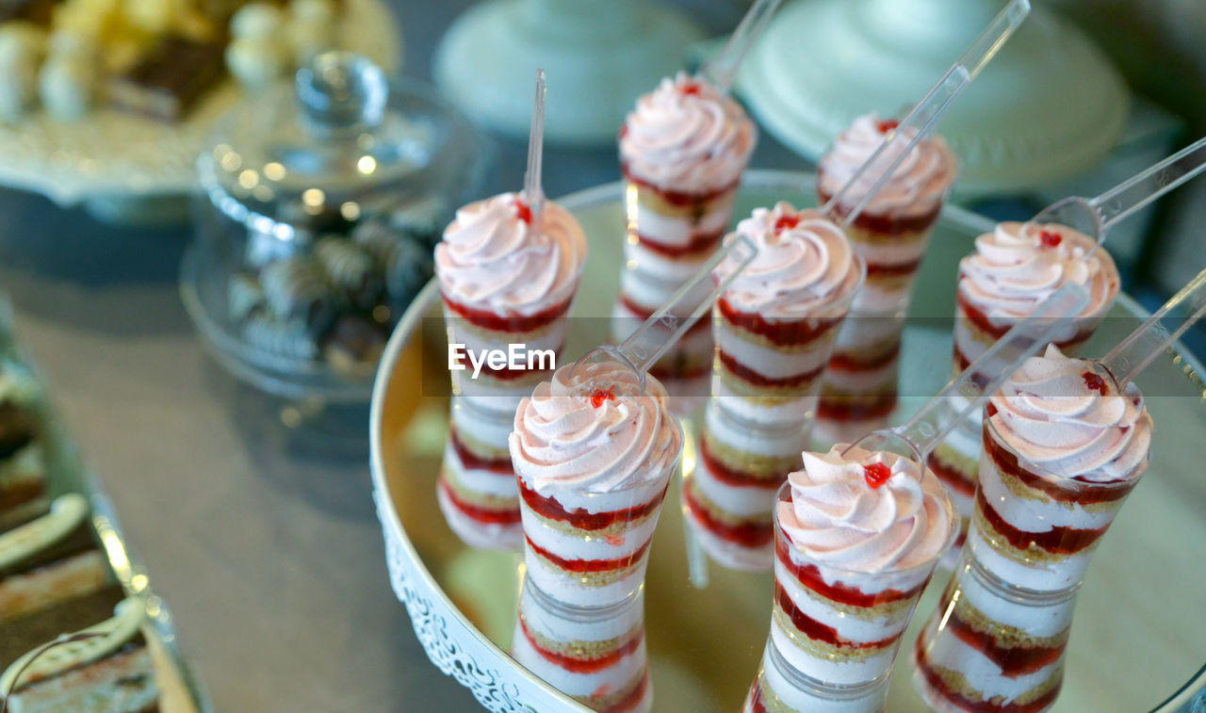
Q1. How far from the camera would you say the pink whipped cream topping seen at [594, 430] is in millimeters?
A1. It's roughly 480 millimetres from the lens.

Q2. How far from the camera would you say the dessert push pop seen at [497, 313] is in millimeters?
A2. It's roughly 544 millimetres from the lens.

Q3. How far from the camera would you say the swirl of whipped cream seen at [866, 511] is in millimeters?
A3. It's roughly 459 millimetres from the lens.

Q4. How far from the camera would you say the layered dessert parfait seen at [767, 377] is in millimeters?
A4. It's roughly 577 millimetres from the lens.

Q5. How far from the camera would you say the spot at [1009, 131] is in millimeters?
A5. It's roughly 720 millimetres from the lens.

Q6. How far from the camera would you say the spot at [432, 536] is in millimeters?
A6. It's roughly 544 millimetres from the lens.

Q7. Has the spot at [603, 328] got more than 270 millimetres of space between it and the camera?
A7. yep

